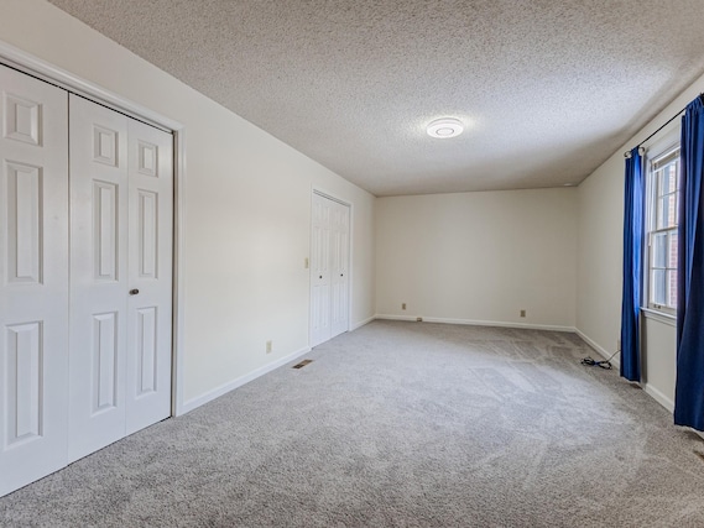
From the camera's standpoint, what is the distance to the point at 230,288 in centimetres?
328

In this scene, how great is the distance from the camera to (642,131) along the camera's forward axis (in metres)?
3.37

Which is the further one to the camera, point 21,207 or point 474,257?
point 474,257

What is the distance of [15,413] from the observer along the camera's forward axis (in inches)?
74.1

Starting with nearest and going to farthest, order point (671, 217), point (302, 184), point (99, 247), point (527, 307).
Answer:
point (99, 247) → point (671, 217) → point (302, 184) → point (527, 307)

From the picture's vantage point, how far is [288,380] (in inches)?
139

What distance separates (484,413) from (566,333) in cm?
398

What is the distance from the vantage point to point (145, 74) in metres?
2.47

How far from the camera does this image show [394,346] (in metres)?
4.90

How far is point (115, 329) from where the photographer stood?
2357mm

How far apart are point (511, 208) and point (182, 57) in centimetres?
563

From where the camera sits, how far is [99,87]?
2175 mm

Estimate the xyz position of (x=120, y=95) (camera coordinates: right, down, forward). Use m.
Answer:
(-1.45, -1.06, 2.30)

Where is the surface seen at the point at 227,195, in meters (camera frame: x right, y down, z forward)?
(-1.10, -0.60, 3.21)

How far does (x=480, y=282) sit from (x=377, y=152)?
3480 millimetres

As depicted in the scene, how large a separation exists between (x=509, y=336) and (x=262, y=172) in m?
4.37

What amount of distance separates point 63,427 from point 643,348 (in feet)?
15.0

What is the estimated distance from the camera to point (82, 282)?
216 cm

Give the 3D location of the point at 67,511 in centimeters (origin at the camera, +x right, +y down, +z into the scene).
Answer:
(-133, 116, 172)

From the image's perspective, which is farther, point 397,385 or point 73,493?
point 397,385

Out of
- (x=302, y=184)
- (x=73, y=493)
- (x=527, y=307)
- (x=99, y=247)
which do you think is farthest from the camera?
(x=527, y=307)

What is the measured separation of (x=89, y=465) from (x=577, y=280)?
6.59 metres

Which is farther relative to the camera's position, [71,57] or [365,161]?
[365,161]
